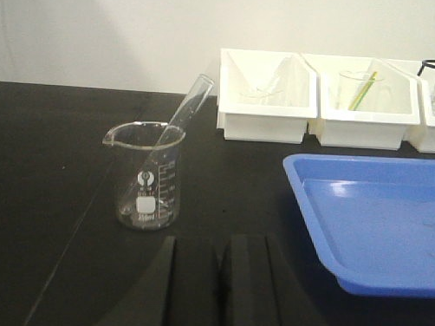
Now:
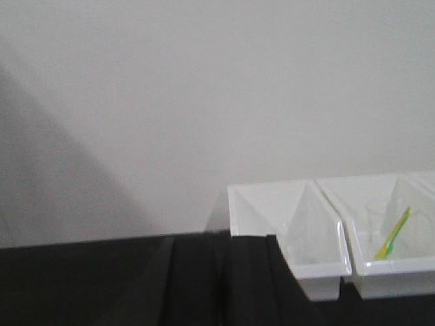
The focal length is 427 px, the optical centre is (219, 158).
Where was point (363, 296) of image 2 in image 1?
[322, 143]
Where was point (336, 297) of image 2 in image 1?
[300, 141]
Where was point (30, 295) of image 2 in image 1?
[35, 110]
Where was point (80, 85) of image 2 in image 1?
out of view
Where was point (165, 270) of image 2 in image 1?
on the gripper
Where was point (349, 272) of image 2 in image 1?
[314, 116]
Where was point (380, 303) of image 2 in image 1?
[335, 148]
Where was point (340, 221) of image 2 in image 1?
[315, 75]
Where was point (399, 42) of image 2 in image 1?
out of view
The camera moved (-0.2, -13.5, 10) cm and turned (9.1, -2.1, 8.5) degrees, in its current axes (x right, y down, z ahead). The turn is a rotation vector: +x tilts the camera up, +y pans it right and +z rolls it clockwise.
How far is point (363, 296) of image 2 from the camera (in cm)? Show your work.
In image 1: (322, 143)
Lens distortion: small
Without the rotation = (322, 143) rotated by (-9.1, 2.1, -8.5) degrees = (341, 195)
Shift in y = 195 - 296 = -101 px
Pixels from centre = 195 - 158 = 37 px
Depth = (focal length * move down - pixels from centre * move ahead) / shift = (427 * (-13.5) - 37 * 10) / (-101) = (-5764.5 - 370) / (-101) = -6134.5 / (-101) = 60.7 cm
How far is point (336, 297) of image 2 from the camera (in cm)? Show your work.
In image 1: (300, 141)
Lens distortion: small
Without the rotation = (300, 141) rotated by (-9.1, 2.1, -8.5) degrees = (318, 196)
Shift in y = 196 - 297 = -101 px
Pixels from centre = 196 - 158 = 38 px
Depth = (focal length * move down - pixels from centre * move ahead) / shift = (427 * (-13.5) - 38 * 10) / (-101) = (-5764.5 - 380) / (-101) = -6144.5 / (-101) = 60.8 cm
